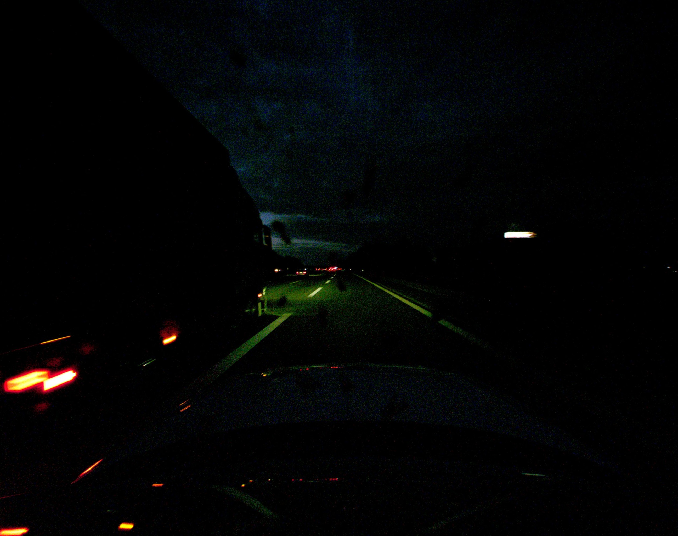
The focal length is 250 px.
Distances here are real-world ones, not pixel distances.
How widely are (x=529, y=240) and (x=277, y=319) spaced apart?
35290 mm

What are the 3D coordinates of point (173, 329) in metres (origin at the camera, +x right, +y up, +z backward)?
(-2.58, -0.93, -3.84)

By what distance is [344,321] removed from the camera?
7215 mm

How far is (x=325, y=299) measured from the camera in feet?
40.9

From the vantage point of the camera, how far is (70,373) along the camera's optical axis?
237 cm

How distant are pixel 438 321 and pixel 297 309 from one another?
502 centimetres

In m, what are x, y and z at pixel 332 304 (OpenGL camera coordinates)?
(-0.49, -1.58, -10.70)

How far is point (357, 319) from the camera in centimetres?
746

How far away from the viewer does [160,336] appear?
3573 mm

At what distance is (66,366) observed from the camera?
2.37 metres

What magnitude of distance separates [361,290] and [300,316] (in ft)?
31.8

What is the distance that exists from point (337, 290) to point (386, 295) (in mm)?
4091

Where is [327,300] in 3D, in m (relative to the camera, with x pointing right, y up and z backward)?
(-0.77, -1.59, -12.04)

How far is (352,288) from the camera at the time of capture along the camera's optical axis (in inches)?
759

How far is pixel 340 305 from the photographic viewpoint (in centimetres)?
1044

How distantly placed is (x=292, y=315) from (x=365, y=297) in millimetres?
5699

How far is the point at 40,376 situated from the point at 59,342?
0.59 meters

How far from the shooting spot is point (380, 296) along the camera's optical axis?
44.6ft
